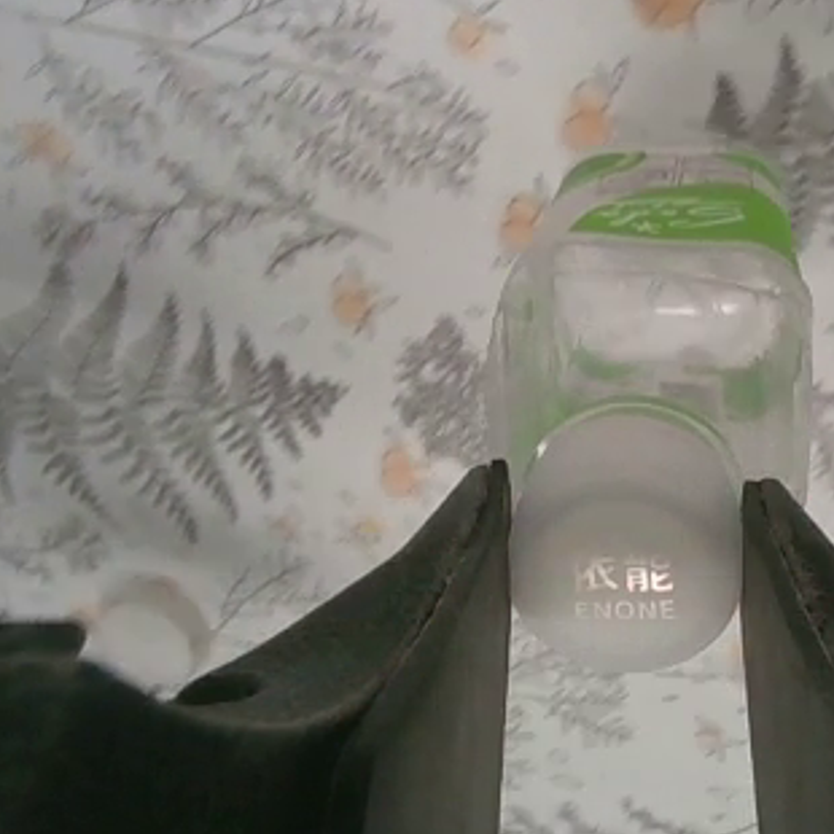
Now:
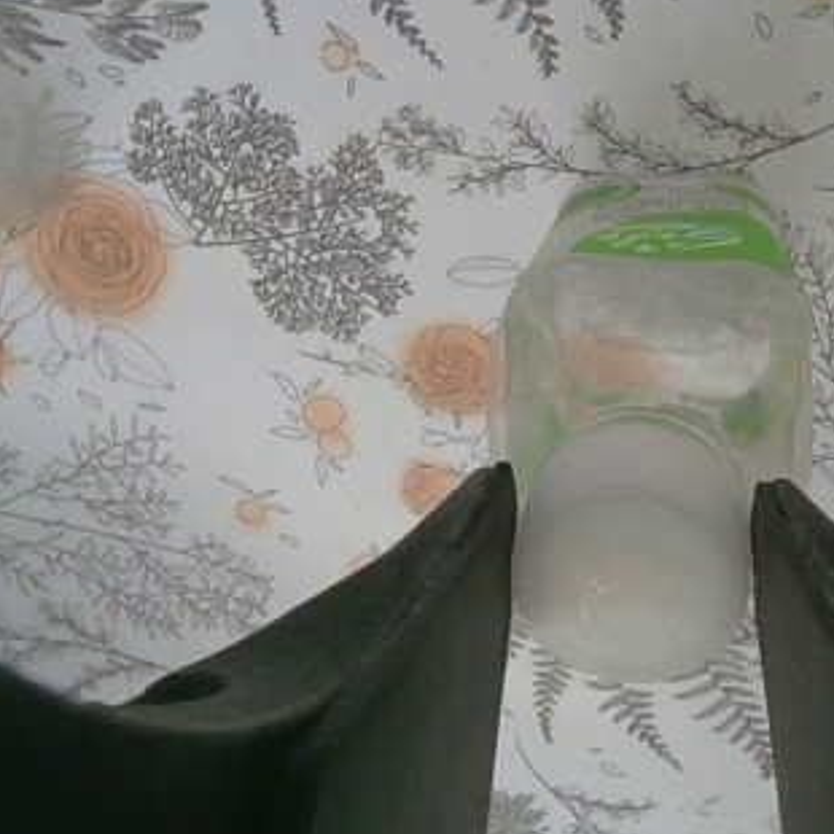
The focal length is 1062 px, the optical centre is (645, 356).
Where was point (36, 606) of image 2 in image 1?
[235, 164]
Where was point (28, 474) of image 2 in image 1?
[233, 0]
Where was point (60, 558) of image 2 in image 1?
[262, 103]
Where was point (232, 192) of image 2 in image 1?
out of view
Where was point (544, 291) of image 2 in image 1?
moved
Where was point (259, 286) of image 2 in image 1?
out of view
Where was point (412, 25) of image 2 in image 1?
out of view
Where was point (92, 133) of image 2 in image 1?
out of view
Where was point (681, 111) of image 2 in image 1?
out of view
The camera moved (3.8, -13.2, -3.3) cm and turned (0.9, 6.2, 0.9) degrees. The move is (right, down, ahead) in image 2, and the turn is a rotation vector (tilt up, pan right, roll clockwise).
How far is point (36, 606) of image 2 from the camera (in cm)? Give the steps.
Same point in image 1: (235, 164)
Lens distortion: small
With the camera's turn undone = (235, 164) rotated by (-0.9, -6.2, -0.9) degrees = (95, 180)
Parallax in y = 180 - 606 = -426 px
Pixels from centre = 180 - 356 = -176 px
Depth = (focal length · move down - pixels from centre · move ahead) / parallax = (1062 · (-13.2) - (-176) · (-3.3)) / (-426) = (-14018.4 - 580.8) / (-426) = -14599.2 / (-426) = 34.3 cm
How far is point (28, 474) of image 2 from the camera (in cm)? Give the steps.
Same point in image 1: (233, 0)
Lens distortion: small
With the camera's turn undone = (233, 0) rotated by (-0.9, -6.2, -0.9) degrees = (91, 9)
Parallax in y = 9 - 474 = -465 px
Pixels from centre = 9 - 356 = -347 px
Depth = (focal length · move down - pixels from centre · move ahead) / parallax = (1062 · (-13.2) - (-347) · (-3.3)) / (-465) = (-14018.4 - 1145.1) / (-465) = -15163.5 / (-465) = 32.6 cm
